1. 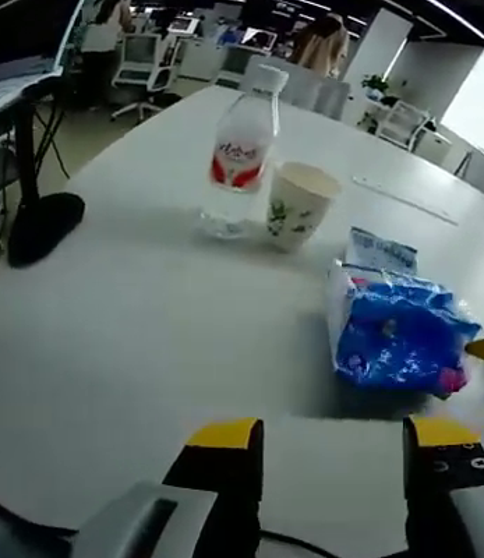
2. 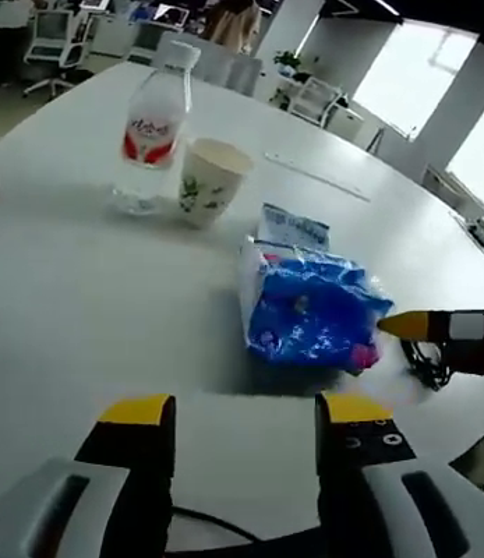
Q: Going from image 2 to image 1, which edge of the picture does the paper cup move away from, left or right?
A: Left
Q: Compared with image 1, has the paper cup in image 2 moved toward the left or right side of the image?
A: Left
